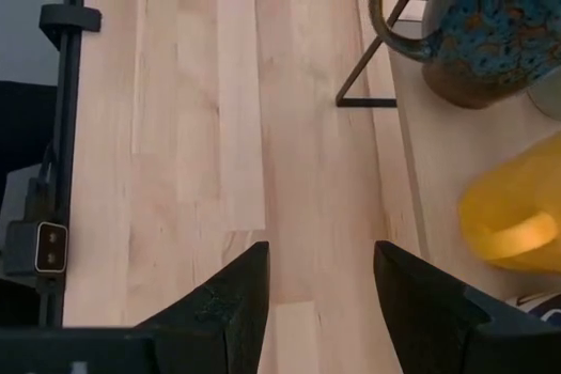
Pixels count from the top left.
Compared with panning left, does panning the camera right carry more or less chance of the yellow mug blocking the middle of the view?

more

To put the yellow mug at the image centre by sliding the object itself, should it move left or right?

left

